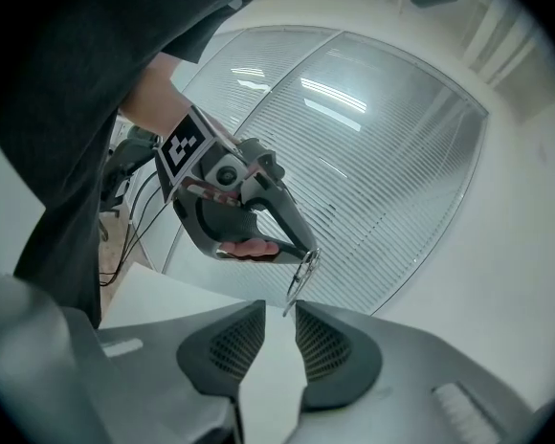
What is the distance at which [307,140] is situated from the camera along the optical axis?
1.963ft

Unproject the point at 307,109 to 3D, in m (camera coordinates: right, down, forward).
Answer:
(0.142, -0.546, 0.596)

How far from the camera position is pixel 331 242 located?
56.5 centimetres

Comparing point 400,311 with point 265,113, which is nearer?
point 400,311

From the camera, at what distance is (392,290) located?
17.42 inches

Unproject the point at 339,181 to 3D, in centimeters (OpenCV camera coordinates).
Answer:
(25.4, -17.0, 56.0)

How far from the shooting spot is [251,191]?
0.508 ft

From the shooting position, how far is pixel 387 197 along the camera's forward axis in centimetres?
50.2

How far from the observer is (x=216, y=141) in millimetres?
99

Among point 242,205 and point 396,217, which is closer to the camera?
point 242,205

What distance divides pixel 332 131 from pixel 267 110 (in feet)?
1.182

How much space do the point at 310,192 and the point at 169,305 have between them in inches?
24.06

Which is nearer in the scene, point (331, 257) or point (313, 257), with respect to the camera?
point (313, 257)

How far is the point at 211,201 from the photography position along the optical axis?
0.130 metres

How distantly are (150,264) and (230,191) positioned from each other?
133.5 cm

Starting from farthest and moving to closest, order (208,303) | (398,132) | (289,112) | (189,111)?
(289,112)
(398,132)
(208,303)
(189,111)

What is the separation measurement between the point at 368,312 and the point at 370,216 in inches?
15.49

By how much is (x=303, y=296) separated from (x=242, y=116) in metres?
0.972

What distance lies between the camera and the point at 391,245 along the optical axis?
19.30 inches

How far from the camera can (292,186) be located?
619 millimetres

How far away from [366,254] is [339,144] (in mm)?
476

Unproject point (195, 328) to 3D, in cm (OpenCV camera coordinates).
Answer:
(-4.1, 5.2, 5.6)

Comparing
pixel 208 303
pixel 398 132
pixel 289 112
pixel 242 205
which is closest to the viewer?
pixel 242 205
